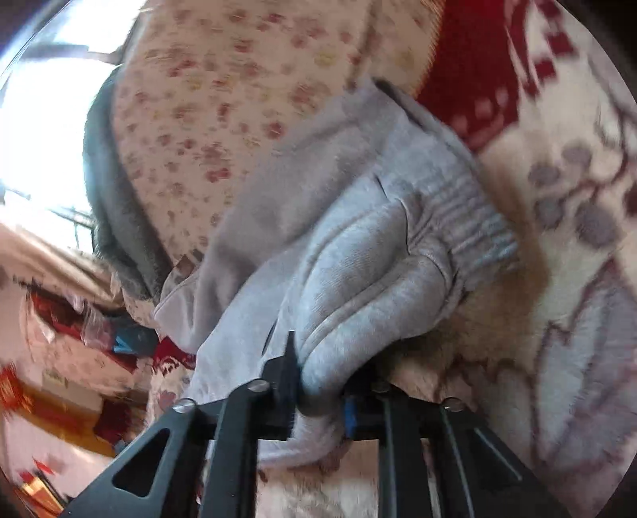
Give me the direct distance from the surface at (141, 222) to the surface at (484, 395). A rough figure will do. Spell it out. twenty-six inches
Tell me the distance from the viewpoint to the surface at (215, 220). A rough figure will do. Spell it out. sixteen inches
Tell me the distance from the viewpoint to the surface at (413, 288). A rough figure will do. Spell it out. three inches
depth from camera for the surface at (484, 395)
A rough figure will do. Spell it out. three inches
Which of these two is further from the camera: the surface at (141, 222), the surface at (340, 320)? the surface at (141, 222)
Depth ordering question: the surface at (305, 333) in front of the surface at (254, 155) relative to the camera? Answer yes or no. yes
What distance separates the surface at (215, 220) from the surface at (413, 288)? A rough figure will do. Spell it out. sixteen inches
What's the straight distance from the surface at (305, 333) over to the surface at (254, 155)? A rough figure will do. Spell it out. thirteen inches
